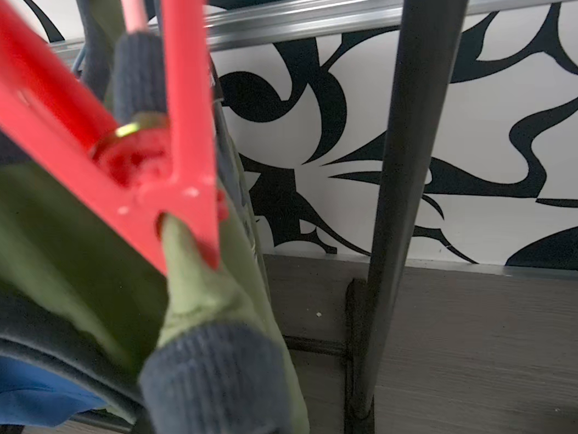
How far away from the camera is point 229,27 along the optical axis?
17.06 inches

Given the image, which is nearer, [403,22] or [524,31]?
[403,22]

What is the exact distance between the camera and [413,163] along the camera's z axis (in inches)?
7.74

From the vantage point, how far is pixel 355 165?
1.875 ft

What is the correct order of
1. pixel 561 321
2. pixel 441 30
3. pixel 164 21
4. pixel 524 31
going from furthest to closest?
1. pixel 561 321
2. pixel 524 31
3. pixel 441 30
4. pixel 164 21

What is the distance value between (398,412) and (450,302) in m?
0.186

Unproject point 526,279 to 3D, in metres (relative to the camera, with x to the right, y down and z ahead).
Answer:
(0.352, 0.090, 0.647)

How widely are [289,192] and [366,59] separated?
0.768 ft

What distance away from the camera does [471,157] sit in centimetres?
53.5

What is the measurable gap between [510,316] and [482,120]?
0.283 m

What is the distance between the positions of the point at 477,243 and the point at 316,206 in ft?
0.817

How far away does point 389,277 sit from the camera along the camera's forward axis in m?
0.267

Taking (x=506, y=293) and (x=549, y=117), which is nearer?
(x=549, y=117)

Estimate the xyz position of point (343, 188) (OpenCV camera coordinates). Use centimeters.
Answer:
(7.8, -4.1, 60.6)

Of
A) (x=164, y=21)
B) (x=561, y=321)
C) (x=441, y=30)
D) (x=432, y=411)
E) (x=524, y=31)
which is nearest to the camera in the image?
(x=164, y=21)

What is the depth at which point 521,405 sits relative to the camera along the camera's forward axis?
0.534m

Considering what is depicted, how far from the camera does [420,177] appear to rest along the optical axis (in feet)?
0.668

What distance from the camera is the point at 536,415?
1.730 feet

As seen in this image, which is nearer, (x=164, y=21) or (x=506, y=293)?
(x=164, y=21)

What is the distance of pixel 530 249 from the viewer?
634 millimetres

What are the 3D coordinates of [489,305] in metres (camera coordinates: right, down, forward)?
(0.291, 0.125, 0.623)

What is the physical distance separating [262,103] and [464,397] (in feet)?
1.501

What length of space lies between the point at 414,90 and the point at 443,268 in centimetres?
55.6
